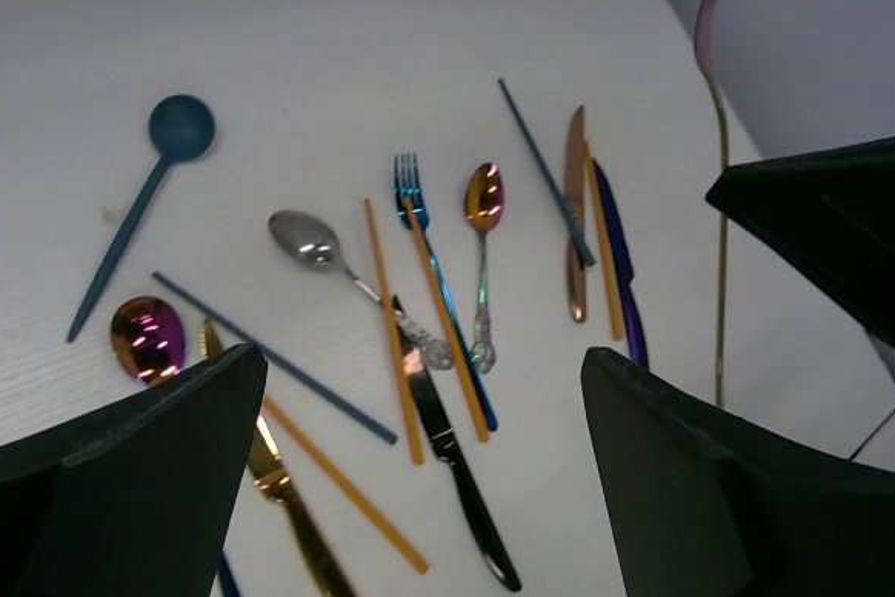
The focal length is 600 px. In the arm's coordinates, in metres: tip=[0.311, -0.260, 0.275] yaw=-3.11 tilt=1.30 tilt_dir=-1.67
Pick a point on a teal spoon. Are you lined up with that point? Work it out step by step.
Teal spoon: pixel (174, 130)
Where the gripper would land if lowered vertically: (264, 463)
Offset right in the image ≈ -0.085 m
Offset up in the image ≈ 0.203 m
Image right, in the arm's axes = (cos(yaw), sin(yaw)) = (cos(-3.11), sin(-3.11)) = (-1.000, -0.032)
Image up, in the arm's axes = (-sin(yaw), cos(yaw)) = (0.032, -1.000)
Move = offset right × image right + offset up × image up = -0.085 × (-1.000, -0.032) + 0.203 × (0.032, -1.000) = (0.091, -0.200) m
Goal = tip + move = (0.311, -0.260) + (0.091, -0.200) = (0.402, -0.460) m
Distance to move = √(0.091² + (-0.200)²) = 0.220 m
Lined up (within 0.02 m)? 0.220 ≥ 0.02, so no
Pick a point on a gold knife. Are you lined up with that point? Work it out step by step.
Gold knife: pixel (289, 503)
Where the gripper would land if lowered vertically: (264, 463)
Offset right in the image ≈ 0.017 m
Offset up in the image ≈ -0.023 m
Image right, in the arm's axes = (cos(yaw), sin(yaw)) = (cos(-3.11), sin(-3.11)) = (-1.000, -0.032)
Image up, in the arm's axes = (-sin(yaw), cos(yaw)) = (0.032, -1.000)
Move = offset right × image right + offset up × image up = 0.017 × (-1.000, -0.032) + (-0.023) × (0.032, -1.000) = (-0.018, 0.022) m
Goal = tip + move = (0.311, -0.260) + (-0.018, 0.022) = (0.293, -0.238) m
Distance to move = √((-0.018)² + 0.022²) = 0.028 m
Lined up (within 0.02 m)? 0.028 ≥ 0.02, so no
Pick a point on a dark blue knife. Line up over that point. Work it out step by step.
Dark blue knife: pixel (617, 265)
Where the gripper would land if lowered vertically: (264, 463)
Offset right in the image ≈ 0.274 m
Offset up in the image ≈ 0.177 m
Image right, in the arm's axes = (cos(yaw), sin(yaw)) = (cos(-3.11), sin(-3.11)) = (-1.000, -0.032)
Image up, in the arm's axes = (-sin(yaw), cos(yaw)) = (0.032, -1.000)
Move = offset right × image right + offset up × image up = 0.274 × (-1.000, -0.032) + 0.177 × (0.032, -1.000) = (-0.268, -0.186) m
Goal = tip + move = (0.311, -0.260) + (-0.268, -0.186) = (0.043, -0.446) m
Distance to move = √((-0.268)² + (-0.186)²) = 0.326 m
Lined up before moving (within 0.02 m)? 0.326 ≥ 0.02, so no
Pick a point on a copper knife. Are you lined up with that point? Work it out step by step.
Copper knife: pixel (574, 203)
Where the gripper would land if lowered vertically: (264, 463)
Offset right in the image ≈ 0.233 m
Offset up in the image ≈ 0.228 m
Image right, in the arm's axes = (cos(yaw), sin(yaw)) = (cos(-3.11), sin(-3.11)) = (-1.000, -0.032)
Image up, in the arm's axes = (-sin(yaw), cos(yaw)) = (0.032, -1.000)
Move = offset right × image right + offset up × image up = 0.233 × (-1.000, -0.032) + 0.228 × (0.032, -1.000) = (-0.226, -0.235) m
Goal = tip + move = (0.311, -0.260) + (-0.226, -0.235) = (0.085, -0.495) m
Distance to move = √((-0.226)² + (-0.235)²) = 0.326 m
Lined up (within 0.02 m)? 0.326 ≥ 0.02, so no
